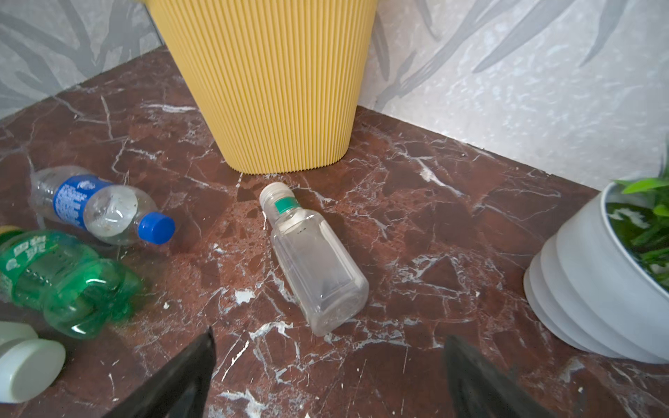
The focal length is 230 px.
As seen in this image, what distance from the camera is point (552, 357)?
224 millimetres

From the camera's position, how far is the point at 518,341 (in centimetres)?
23.1

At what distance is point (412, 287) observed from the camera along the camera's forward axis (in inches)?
10.16

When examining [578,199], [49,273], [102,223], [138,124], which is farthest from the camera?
[138,124]

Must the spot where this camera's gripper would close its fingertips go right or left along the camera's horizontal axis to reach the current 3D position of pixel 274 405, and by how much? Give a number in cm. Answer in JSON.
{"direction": "left", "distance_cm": 4.3}

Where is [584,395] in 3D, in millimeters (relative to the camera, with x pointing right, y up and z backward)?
(231, -154, -209)

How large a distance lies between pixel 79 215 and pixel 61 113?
1.052 ft

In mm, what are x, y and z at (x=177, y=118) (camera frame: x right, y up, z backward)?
(-258, 150, -411)

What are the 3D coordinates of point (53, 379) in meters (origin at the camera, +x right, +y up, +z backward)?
(-0.233, -0.136, -0.201)

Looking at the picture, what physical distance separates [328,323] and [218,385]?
109mm

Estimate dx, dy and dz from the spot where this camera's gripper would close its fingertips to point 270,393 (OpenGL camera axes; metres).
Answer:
(-0.046, -0.098, -0.110)

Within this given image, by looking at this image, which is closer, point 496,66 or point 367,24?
point 367,24

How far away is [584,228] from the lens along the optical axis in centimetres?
18.7

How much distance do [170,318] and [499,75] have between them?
50.4 cm

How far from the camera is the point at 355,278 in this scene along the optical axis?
199 mm

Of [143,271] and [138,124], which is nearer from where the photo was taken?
[143,271]

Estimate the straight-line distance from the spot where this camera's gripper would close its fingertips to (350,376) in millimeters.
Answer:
151

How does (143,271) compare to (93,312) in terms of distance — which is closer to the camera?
(93,312)

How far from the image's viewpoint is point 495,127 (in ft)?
1.251

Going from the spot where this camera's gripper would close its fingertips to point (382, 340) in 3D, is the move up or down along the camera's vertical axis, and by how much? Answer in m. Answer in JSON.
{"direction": "down", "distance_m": 0.068}

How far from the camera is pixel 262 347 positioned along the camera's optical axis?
22.4cm

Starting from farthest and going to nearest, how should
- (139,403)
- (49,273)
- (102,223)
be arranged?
(102,223) > (49,273) > (139,403)

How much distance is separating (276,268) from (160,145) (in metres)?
0.279

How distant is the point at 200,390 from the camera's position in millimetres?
84

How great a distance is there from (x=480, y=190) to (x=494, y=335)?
184 millimetres

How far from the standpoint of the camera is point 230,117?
0.263 meters

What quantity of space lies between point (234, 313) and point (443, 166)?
13.42 inches
